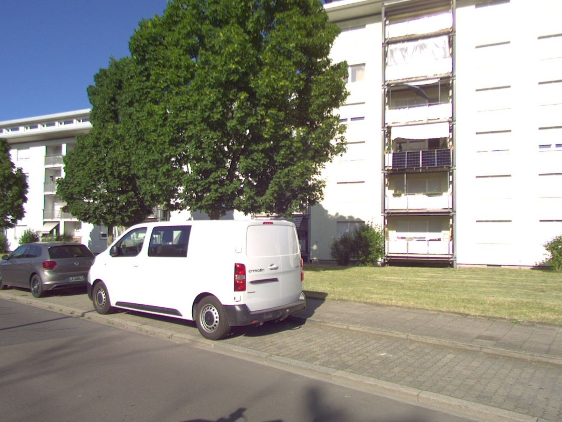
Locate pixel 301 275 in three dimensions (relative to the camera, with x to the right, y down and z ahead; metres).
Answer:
(0.37, 1.12, 7.36)

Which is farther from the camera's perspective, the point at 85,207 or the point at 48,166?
the point at 48,166

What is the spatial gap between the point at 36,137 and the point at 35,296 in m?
37.5

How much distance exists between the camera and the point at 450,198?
85.9 feet

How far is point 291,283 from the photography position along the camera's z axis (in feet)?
22.7

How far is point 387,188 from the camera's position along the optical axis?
29.2m

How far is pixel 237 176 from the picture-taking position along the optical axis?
1596 cm

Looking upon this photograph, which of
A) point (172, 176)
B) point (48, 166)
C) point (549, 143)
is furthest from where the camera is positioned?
point (48, 166)

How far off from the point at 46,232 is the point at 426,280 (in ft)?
127

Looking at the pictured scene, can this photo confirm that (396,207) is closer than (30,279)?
No

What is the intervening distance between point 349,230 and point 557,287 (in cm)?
1748

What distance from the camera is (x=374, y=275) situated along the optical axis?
16.3 metres

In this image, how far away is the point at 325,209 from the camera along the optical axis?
30.4 meters

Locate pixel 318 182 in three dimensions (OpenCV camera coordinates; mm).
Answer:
(1369, -1026, 15489)

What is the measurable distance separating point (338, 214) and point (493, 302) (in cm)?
2115

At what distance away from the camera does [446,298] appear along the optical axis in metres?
9.68

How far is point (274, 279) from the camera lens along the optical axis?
658cm

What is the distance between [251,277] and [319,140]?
9.86 meters

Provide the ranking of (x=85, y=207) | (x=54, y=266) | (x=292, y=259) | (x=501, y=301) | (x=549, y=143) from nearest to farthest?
(x=292, y=259), (x=501, y=301), (x=54, y=266), (x=85, y=207), (x=549, y=143)

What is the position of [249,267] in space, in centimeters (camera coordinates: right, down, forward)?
(-47, 83, 620)

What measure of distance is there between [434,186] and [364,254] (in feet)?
28.5

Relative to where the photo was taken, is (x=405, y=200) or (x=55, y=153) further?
(x=55, y=153)

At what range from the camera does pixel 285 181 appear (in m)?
13.8
